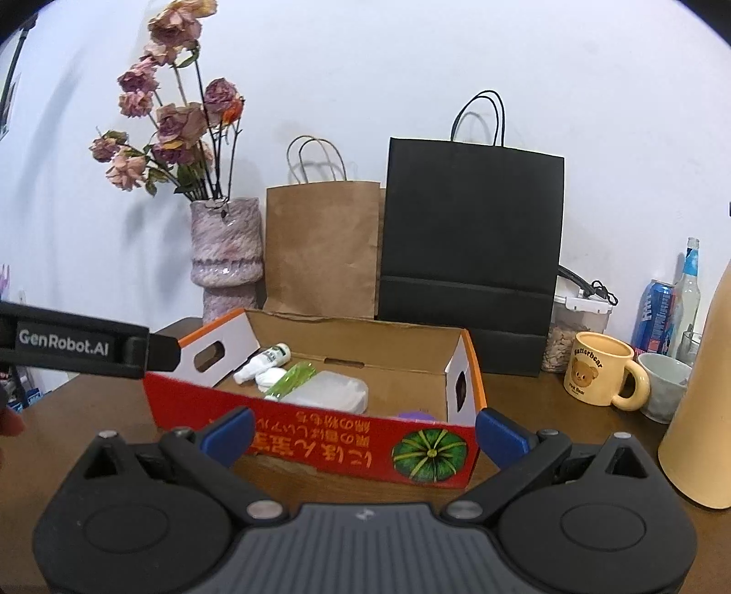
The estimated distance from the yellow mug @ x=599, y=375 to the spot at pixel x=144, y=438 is 55 centimetres.
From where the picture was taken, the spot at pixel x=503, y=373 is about 48 centimetres away.
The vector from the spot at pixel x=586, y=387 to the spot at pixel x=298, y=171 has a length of 58 centimetres.
